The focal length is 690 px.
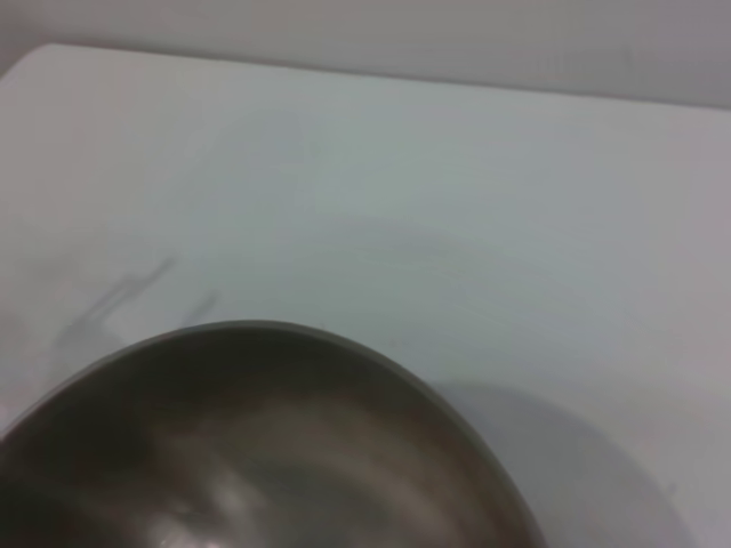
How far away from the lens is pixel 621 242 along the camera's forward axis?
0.34 m

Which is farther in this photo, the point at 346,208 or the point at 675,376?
the point at 346,208

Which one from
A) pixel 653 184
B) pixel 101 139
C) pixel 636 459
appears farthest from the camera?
pixel 101 139

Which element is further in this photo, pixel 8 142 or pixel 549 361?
pixel 8 142

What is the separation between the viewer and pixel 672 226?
332 mm

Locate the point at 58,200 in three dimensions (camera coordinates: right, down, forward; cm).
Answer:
(-22.0, -5.3, 48.8)

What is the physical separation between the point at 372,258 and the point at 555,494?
156 mm

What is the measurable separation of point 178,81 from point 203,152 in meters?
0.10

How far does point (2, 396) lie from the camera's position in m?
0.40

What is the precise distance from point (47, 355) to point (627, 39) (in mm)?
362

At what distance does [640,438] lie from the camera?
0.28m

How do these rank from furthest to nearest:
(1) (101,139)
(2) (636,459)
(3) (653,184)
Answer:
1. (1) (101,139)
2. (3) (653,184)
3. (2) (636,459)

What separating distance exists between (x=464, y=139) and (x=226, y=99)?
0.626 ft

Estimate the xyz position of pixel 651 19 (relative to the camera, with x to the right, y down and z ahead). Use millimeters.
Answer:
(135, -125, 340)

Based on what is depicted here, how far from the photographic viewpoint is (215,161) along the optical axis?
0.46 m

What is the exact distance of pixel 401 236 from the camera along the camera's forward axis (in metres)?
0.38

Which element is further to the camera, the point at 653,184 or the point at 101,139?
the point at 101,139

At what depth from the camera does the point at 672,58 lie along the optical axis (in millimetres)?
353

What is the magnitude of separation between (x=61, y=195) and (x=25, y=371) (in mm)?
145

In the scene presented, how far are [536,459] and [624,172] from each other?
0.527 feet

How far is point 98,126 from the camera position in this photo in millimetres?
533

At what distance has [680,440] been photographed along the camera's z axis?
275mm

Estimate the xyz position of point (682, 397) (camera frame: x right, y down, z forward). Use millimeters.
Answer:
(125, 50, 284)
